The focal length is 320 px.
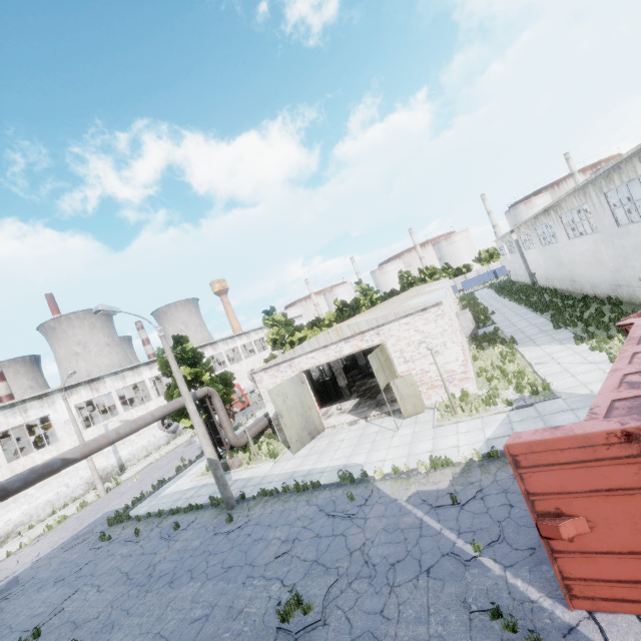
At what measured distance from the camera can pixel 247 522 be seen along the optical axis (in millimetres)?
12922

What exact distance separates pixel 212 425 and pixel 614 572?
19590mm

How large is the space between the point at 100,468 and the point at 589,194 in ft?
146

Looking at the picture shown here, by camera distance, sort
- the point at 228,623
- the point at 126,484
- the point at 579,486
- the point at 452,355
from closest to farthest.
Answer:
the point at 579,486 → the point at 228,623 → the point at 452,355 → the point at 126,484

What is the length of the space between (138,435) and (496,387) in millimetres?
35324

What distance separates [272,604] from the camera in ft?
27.4

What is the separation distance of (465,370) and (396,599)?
453 inches

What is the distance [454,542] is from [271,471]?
36.5 ft

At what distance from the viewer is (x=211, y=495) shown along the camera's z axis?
17.2m

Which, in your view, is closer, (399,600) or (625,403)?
(625,403)

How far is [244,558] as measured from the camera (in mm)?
10719

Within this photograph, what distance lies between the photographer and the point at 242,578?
980 cm

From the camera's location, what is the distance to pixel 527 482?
554cm

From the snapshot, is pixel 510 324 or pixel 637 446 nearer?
pixel 637 446

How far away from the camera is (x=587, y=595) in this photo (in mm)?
5434

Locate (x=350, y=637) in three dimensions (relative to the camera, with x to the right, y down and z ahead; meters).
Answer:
(0.62, 6.63, 6.71)

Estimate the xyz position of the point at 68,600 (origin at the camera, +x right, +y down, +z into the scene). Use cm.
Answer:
(-990, 1101, 1260)

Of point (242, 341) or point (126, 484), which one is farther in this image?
point (242, 341)

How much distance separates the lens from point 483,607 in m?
6.18

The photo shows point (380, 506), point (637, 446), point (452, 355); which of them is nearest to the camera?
point (637, 446)

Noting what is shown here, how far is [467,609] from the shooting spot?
20.7 ft

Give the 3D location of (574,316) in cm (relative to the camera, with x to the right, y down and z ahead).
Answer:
(1719, -24, 2170)

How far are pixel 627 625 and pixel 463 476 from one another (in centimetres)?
513
